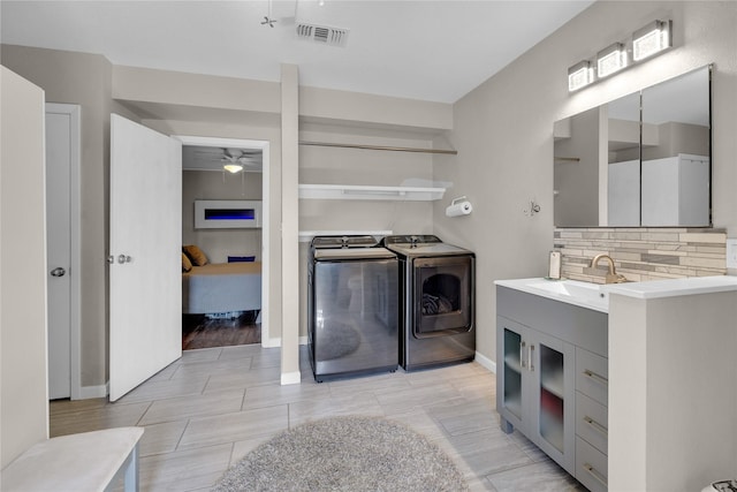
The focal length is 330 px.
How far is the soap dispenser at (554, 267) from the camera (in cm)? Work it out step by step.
Edge pixels: (555, 250), (554, 279)
Physical span ≈ 18.9 cm
Apparent span = sqrt((555 - 554)^2 + (279 - 250)^2) = 29 px
Distance = focal length * physical span / apparent span = 330 * 18.9 / 29 = 215.1 cm
